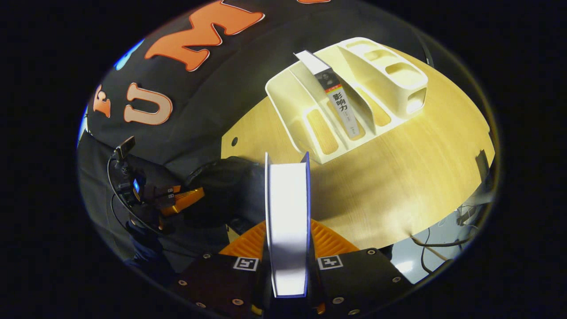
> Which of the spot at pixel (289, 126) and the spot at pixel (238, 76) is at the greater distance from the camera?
The spot at pixel (238, 76)
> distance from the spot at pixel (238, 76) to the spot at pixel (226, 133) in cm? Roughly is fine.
About 44cm
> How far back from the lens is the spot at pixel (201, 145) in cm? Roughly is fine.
About 83cm
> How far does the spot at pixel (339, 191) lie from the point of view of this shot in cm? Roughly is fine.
About 31cm
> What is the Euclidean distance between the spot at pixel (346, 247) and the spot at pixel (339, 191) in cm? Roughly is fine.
About 25cm
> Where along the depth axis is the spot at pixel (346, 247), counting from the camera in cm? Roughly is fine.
About 8cm
